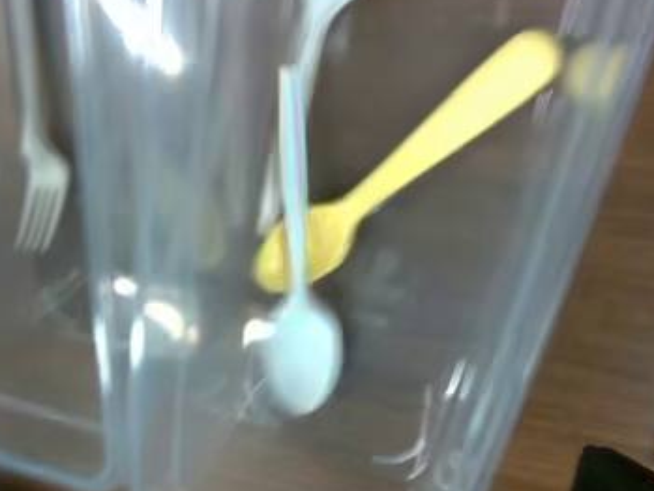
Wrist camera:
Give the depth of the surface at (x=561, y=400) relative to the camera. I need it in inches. Looks like 11.5 inches.
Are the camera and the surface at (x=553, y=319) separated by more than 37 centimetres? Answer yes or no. no
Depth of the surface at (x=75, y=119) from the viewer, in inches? Approximately 12.2 inches.
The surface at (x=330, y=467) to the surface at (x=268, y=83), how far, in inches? ~8.3 inches
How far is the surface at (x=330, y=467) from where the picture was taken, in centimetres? Somewhere near 34.3 centimetres.
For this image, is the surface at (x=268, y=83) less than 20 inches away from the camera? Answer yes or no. yes
